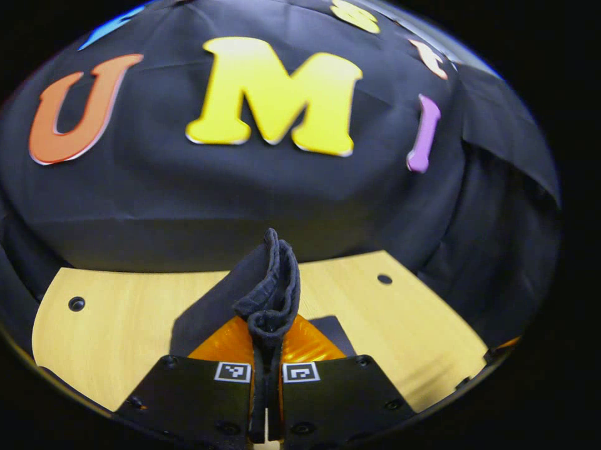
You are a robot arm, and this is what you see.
Check: the surface at <195, 160> nearer than 190 millimeters to camera? Return a boolean.
false
Work out how far the surface at <285, 91> is from the camera's viewpoint.
about 308 millimeters
In this image, which is closer: the surface at <367, 272> or the surface at <332, 177>?
the surface at <332, 177>
